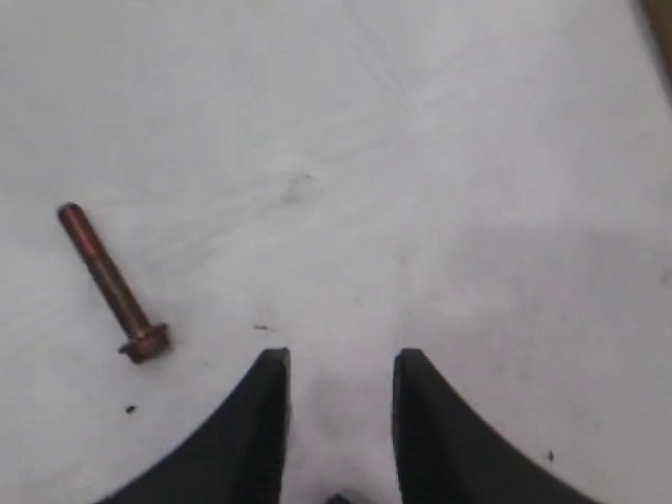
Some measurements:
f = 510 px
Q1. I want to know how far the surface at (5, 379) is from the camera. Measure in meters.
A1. 0.204

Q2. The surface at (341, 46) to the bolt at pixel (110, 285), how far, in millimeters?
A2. 132

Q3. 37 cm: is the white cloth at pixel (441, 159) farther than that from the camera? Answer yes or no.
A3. no

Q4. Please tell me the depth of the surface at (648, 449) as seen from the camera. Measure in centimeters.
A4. 22.7

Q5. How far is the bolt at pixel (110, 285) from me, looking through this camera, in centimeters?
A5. 20.2

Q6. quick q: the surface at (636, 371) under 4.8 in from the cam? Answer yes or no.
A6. no

